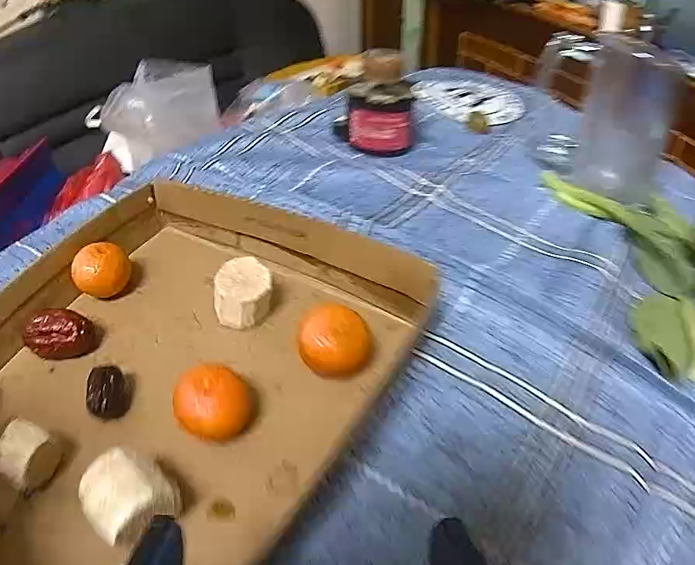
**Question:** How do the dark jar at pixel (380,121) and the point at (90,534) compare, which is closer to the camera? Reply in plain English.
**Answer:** The point at (90,534), by the look of it.

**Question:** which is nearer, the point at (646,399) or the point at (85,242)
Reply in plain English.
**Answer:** It looks like the point at (646,399) is nearer.

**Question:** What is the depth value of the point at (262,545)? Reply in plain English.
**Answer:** Roughly 134 mm.

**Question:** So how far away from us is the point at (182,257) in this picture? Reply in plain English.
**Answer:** 295 mm.

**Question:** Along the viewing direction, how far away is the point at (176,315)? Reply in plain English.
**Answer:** I'd estimate 254 mm.

